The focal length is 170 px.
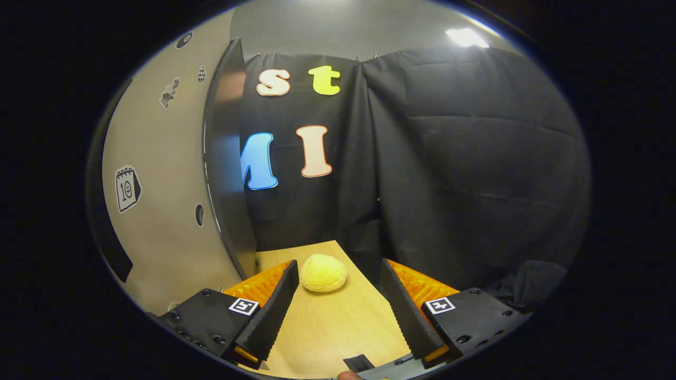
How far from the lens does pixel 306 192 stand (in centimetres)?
75.6

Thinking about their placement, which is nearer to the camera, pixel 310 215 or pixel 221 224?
pixel 221 224

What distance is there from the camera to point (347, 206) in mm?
823

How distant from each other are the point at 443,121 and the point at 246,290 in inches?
31.53

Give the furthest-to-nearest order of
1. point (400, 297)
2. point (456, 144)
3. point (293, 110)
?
1. point (293, 110)
2. point (456, 144)
3. point (400, 297)

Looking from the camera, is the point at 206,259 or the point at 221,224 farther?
the point at 221,224

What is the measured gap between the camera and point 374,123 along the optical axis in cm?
74.3

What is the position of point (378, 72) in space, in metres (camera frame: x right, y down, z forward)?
(0.215, -0.751, 0.671)

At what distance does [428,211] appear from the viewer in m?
0.668

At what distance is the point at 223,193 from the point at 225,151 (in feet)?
0.406

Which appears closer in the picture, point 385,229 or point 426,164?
point 426,164

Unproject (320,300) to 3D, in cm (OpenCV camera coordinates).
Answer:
(-5.7, 37.6, 42.8)

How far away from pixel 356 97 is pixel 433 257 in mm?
977

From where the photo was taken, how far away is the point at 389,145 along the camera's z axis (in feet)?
2.380

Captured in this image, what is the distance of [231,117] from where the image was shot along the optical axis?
0.357 m

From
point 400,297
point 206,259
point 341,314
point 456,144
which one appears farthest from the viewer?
point 456,144

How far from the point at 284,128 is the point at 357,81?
50.9cm

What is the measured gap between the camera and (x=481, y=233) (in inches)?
20.11

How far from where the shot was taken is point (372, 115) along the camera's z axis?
0.745 meters

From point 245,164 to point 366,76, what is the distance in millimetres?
818

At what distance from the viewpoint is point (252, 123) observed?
0.613 meters

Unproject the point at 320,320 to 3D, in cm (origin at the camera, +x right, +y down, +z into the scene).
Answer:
(-5.1, 39.8, 34.2)

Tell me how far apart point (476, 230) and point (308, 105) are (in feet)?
3.274
